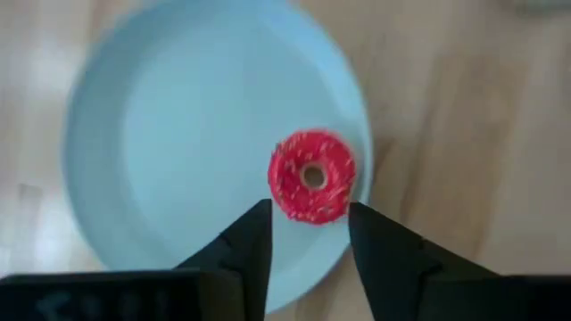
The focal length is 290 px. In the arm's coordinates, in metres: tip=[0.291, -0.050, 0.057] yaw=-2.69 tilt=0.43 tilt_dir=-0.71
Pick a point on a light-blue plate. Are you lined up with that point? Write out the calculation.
Light-blue plate: at (217, 74)
Going straight down, the gripper lands at: (321, 204)
Offset right in the picture: about -0.066 m
Offset up in the picture: about 0.077 m
Picture right, in the arm's axes = (cos(yaw), sin(yaw)) = (cos(-2.69), sin(-2.69)) = (-0.900, -0.436)
Picture up, in the arm's axes = (-sin(yaw), cos(yaw)) = (0.436, -0.900)
Move = offset right * picture right + offset up * picture up = -0.066 * (-0.900, -0.436) + 0.077 * (0.436, -0.900) = (0.093, -0.041) m
Target = tip + move = (0.291, -0.050) + (0.093, -0.041) = (0.384, -0.091) m
Length of the move = sqrt(0.093^2 + (-0.041)^2) = 0.102 m
Lined up (within 0.02 m)? 0.102 >= 0.02, so no
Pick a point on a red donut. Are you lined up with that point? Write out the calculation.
Red donut: at (312, 163)
Going straight down, the gripper lands at: (321, 204)
Offset right in the picture: about -0.005 m
Offset up in the picture: about 0.021 m
Picture right, in the arm's axes = (cos(yaw), sin(yaw)) = (cos(-2.69), sin(-2.69)) = (-0.900, -0.436)
Picture up, in the arm's axes = (-sin(yaw), cos(yaw)) = (0.436, -0.900)
Move = offset right * picture right + offset up * picture up = -0.005 * (-0.900, -0.436) + 0.021 * (0.436, -0.900) = (0.014, -0.017) m
Target = tip + move = (0.291, -0.050) + (0.014, -0.017) = (0.305, -0.067) m
Length of the move = sqrt(0.014^2 + (-0.017)^2) = 0.022 m
Lined up (within 0.02 m)? 0.022 >= 0.02, so no
